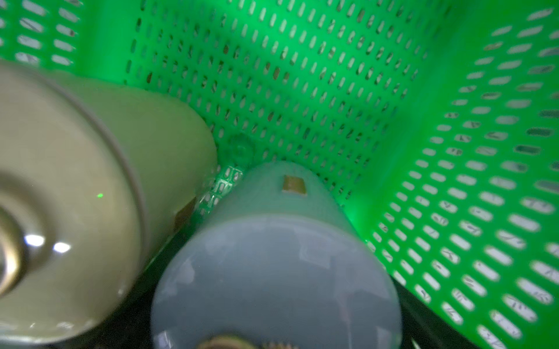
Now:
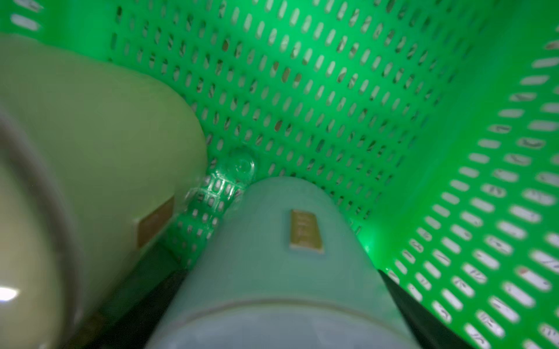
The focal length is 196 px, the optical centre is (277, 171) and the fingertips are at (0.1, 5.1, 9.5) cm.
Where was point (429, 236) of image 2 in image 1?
[399, 208]
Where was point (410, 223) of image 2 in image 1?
[385, 199]
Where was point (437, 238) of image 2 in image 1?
[405, 208]
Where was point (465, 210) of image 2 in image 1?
[426, 183]
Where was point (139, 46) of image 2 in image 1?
[154, 50]
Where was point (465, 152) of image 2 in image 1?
[426, 136]
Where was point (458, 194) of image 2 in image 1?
[421, 171]
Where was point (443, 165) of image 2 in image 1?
[410, 148]
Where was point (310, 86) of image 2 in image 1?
[296, 83]
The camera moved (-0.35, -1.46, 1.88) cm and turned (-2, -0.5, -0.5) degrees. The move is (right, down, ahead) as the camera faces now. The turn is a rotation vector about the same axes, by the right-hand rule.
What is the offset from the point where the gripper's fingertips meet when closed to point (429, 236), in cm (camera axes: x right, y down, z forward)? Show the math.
In image 1: (399, 208)
Lens distortion: small, but non-square pixels can throw off triangulation
Depth by eye ~ 10.3 cm
Right of the camera ~ 8.1 cm
Down from the camera ~ 3.2 cm
Offset = (right, down, depth) - fingertips = (8.1, 3.2, 10.3) - (0.1, 5.1, 9.5) = (8.0, -1.9, 0.8) cm
Between the fingers? no
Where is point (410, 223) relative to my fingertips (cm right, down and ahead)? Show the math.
In image 1: (385, 199)
Lens distortion: small
Without the rotation = (385, 199) rotated by (2, 0.5, 0.5) degrees = (387, 193)
Shift in y = 193 - 223 = -30 px
Pixels from centre = 193 - 171 = 22 px
Depth = (focal length * move down - pixels from centre * move ahead) / shift = (196 * (-1.46) - 22 * 1.88) / (-30) = (-286.16 - 41.36) / (-30) = -327.52 / (-30) = 10.9 cm
Right of the camera = (x - centre x) * depth / focal length = (410 - 277) * 10.9 / 196 = 7.4 cm
Down from the camera = (y - centre y) * depth / focal length = (223 - 171) * 10.9 / 196 = 2.9 cm
Offset = (right, down, depth) - fingertips = (7.4, 2.9, 10.9) - (0.1, 5.1, 9.5) = (7.3, -2.2, 1.4) cm
Between the fingers? no
